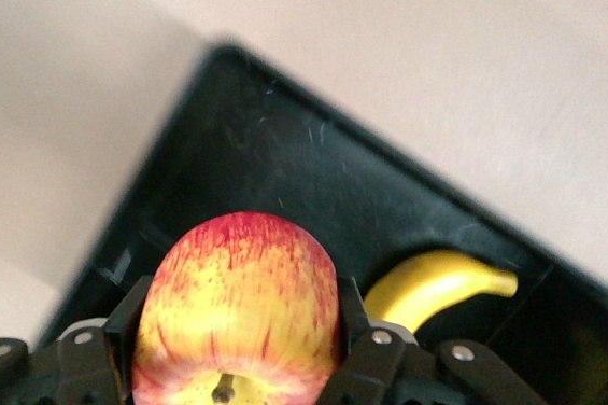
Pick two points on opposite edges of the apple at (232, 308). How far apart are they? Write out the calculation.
Real span ≈ 6.0 cm
Endpoints: (142, 308), (339, 308)
Span in the image = 339 - 142 = 197 px
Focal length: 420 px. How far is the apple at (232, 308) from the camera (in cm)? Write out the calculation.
Distance from the camera = focal length × real span / span in the image = 420 × 6.0 / 197 = 12.8 cm
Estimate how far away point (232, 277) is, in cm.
12.2
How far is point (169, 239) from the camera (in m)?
0.344
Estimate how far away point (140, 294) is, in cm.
14.0
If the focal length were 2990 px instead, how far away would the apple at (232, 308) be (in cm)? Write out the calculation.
Distance from the camera = focal length × real span / span in the image = 2990 × 6.0 / 197 = 91.1 cm
